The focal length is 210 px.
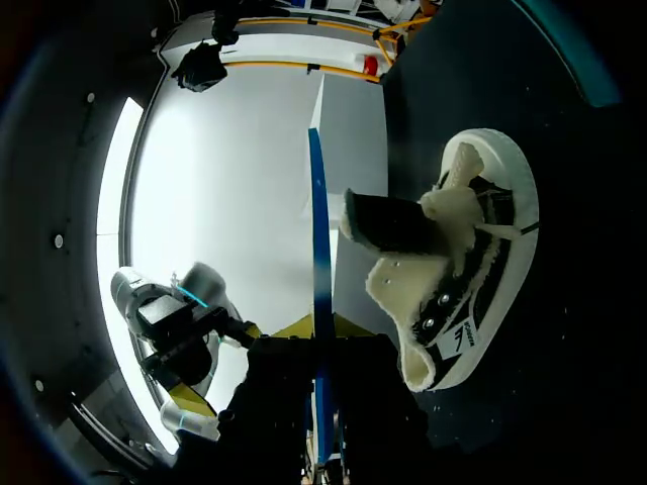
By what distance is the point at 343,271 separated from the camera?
2.239ft

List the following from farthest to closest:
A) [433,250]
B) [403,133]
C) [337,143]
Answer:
[337,143], [403,133], [433,250]

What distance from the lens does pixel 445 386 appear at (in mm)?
150

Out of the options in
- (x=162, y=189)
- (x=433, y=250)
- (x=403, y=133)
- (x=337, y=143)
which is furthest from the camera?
(x=162, y=189)

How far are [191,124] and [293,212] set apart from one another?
4.170 ft

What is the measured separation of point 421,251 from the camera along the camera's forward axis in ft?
0.358

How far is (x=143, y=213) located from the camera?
1.428m

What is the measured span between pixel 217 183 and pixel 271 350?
1.741 metres

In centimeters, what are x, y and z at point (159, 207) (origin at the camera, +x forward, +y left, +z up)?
(145.0, 146.6, 28.5)

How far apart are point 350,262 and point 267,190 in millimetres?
1190

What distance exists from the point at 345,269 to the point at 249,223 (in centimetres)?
115.0

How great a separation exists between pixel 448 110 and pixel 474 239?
0.198 meters

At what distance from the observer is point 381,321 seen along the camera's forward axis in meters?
0.374

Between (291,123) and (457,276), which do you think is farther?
(291,123)

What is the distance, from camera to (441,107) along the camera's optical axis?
215mm

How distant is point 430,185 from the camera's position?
0.848ft

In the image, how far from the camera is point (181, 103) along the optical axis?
138.7 cm

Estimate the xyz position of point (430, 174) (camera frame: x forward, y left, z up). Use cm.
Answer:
(25.7, -14.3, 9.0)

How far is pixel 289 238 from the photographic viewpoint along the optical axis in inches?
64.54

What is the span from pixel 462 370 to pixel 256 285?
65.07 inches

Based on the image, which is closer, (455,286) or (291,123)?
(455,286)

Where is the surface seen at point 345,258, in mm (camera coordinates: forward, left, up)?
(668, -62, -57)
